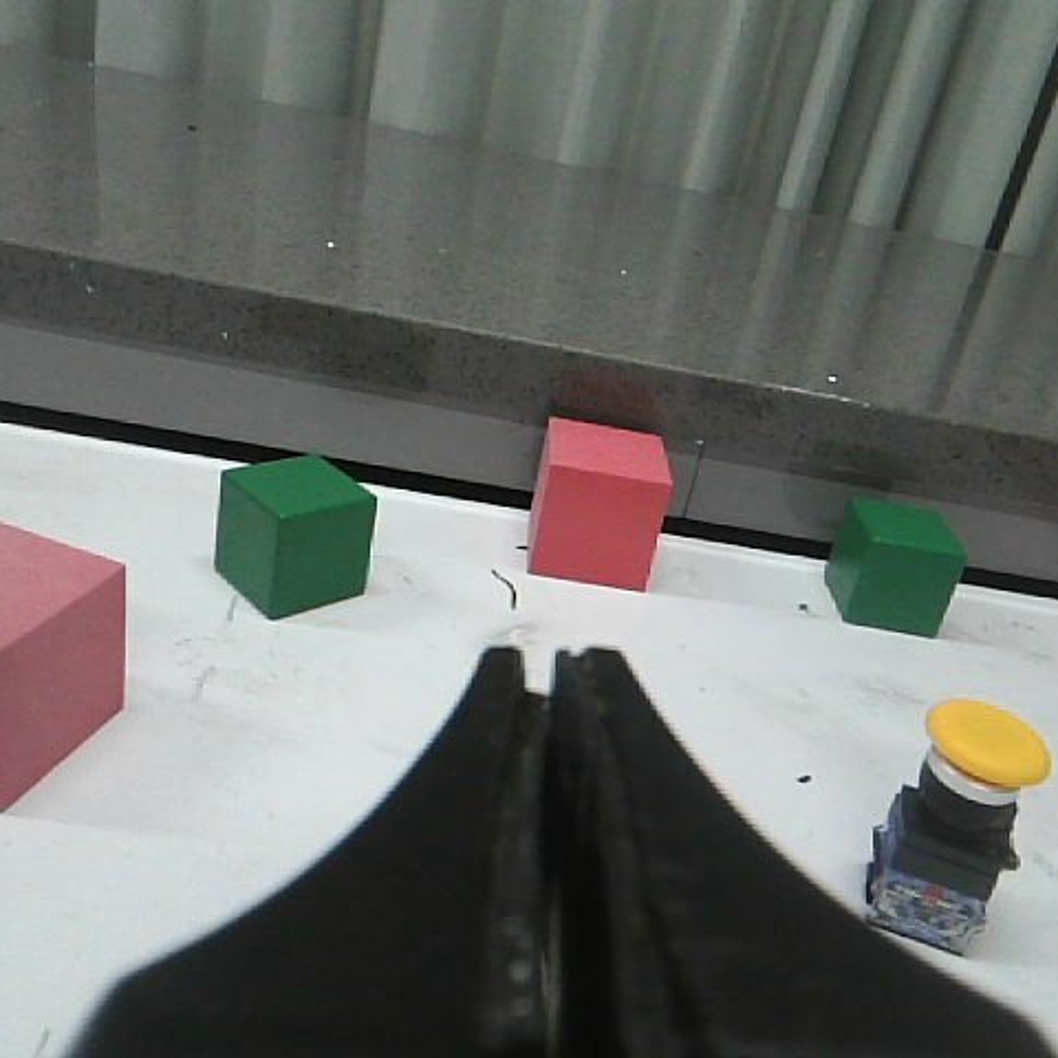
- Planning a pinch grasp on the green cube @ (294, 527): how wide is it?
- About 6.4 cm.
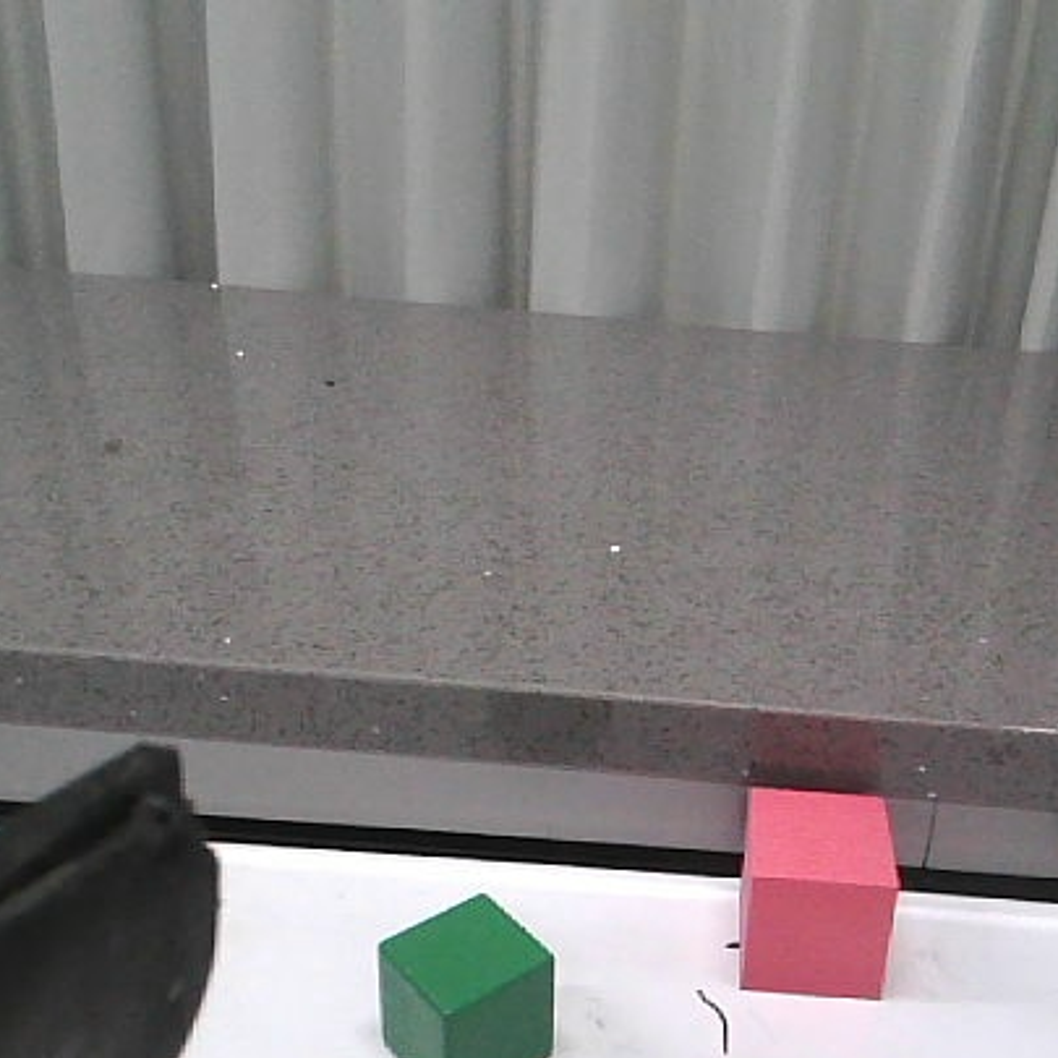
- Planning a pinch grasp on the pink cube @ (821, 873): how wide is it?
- About 6.1 cm.
